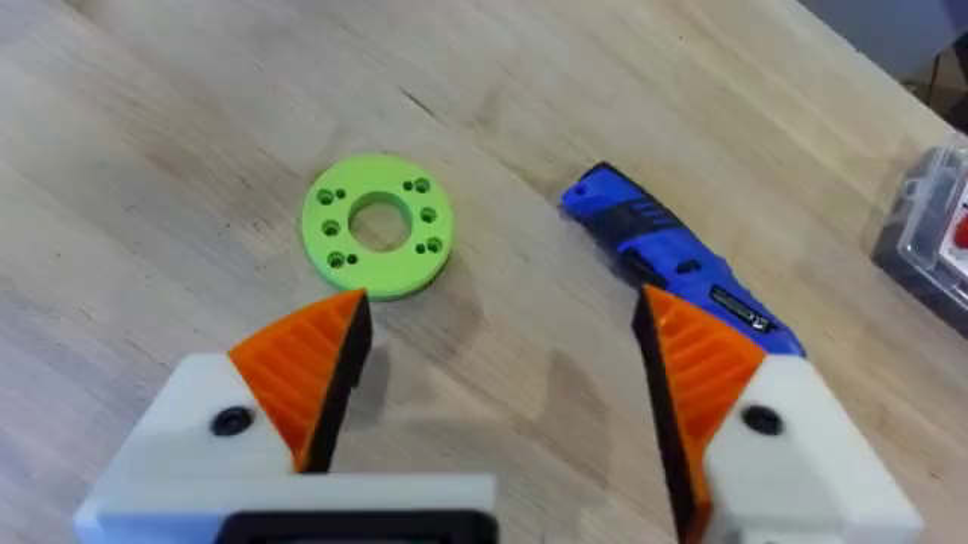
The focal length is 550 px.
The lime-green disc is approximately 8.7cm in width.
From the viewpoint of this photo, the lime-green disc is 33.1cm away.
